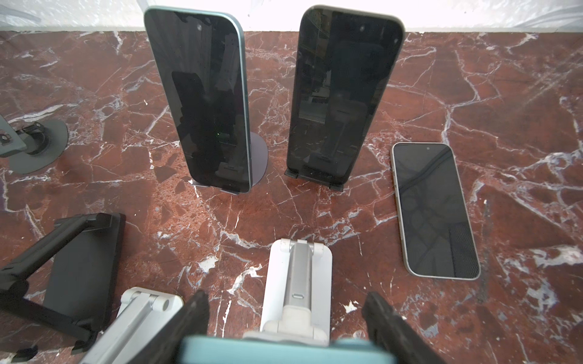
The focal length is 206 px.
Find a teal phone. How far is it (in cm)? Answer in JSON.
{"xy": [284, 350], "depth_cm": 6.2}
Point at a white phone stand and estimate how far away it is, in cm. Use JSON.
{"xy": [297, 276], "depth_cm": 17.6}
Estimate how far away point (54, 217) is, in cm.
26.1
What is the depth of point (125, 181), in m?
0.274
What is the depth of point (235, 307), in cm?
21.4
